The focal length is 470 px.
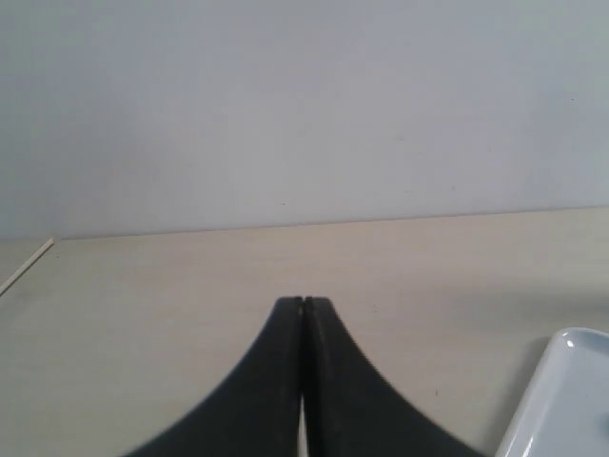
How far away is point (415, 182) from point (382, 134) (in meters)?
0.089

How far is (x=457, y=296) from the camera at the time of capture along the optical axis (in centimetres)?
51.5

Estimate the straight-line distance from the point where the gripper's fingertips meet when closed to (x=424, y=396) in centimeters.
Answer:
30.9

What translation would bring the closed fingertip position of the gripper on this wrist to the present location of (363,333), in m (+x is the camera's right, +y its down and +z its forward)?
(0.059, 0.093, 0.344)

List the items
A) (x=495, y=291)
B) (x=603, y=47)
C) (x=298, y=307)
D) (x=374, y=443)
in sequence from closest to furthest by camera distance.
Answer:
1. (x=374, y=443)
2. (x=298, y=307)
3. (x=495, y=291)
4. (x=603, y=47)

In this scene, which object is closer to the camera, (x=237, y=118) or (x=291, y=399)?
(x=291, y=399)

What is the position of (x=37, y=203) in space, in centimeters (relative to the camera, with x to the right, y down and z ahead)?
(-37.4, -0.6, 66.8)

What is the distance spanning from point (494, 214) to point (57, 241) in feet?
2.143

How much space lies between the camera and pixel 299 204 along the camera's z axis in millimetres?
681

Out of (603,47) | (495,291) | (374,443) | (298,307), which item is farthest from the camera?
(603,47)

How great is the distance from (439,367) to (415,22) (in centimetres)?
40.1

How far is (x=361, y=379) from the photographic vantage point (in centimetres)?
7.9

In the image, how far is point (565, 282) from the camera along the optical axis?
52.8 cm

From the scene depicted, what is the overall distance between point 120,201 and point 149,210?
0.042m

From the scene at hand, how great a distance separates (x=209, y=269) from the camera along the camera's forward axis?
0.598 metres

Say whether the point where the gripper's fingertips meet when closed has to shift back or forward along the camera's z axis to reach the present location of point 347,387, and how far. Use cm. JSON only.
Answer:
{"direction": "back", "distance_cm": 4.3}

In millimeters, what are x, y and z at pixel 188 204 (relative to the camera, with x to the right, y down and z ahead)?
(-164, -5, 676)

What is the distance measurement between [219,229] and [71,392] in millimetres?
326

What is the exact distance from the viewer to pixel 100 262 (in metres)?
0.634

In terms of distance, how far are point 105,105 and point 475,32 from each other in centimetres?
47.6

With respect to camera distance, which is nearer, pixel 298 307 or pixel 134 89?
pixel 298 307

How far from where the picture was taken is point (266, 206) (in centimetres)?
68.1

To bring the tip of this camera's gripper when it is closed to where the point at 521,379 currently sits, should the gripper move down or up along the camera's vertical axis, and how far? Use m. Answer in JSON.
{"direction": "down", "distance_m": 0.112}

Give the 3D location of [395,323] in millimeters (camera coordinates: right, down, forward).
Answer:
(94, 117, 477)

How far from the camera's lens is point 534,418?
14.03 inches

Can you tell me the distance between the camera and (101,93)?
1.976 feet

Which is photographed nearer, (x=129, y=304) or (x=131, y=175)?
(x=129, y=304)
